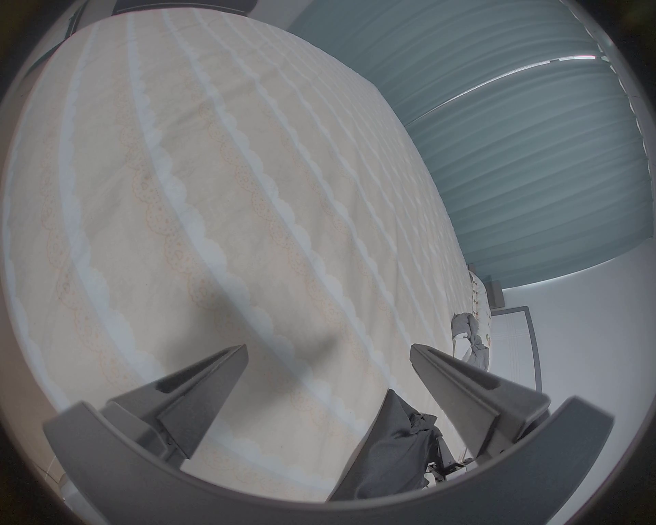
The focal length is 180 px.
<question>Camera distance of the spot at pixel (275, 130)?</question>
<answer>About 17.2 centimetres.</answer>
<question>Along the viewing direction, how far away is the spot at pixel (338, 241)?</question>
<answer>About 19.7 centimetres.</answer>
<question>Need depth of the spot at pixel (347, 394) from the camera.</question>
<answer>About 15.6 centimetres.</answer>
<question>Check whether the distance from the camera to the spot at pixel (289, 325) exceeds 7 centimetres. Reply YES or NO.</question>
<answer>YES.</answer>
